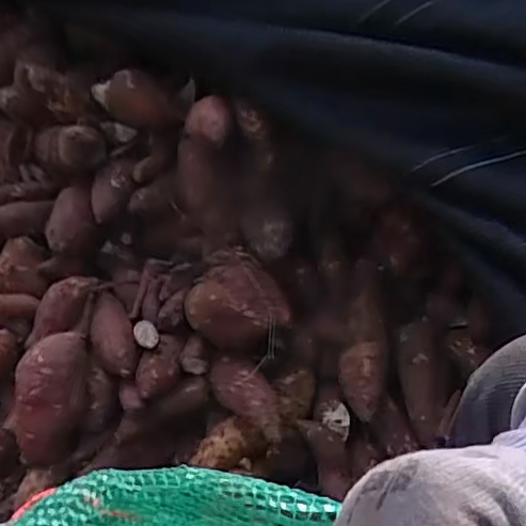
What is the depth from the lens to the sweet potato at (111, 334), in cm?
70.5
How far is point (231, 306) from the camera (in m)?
0.670
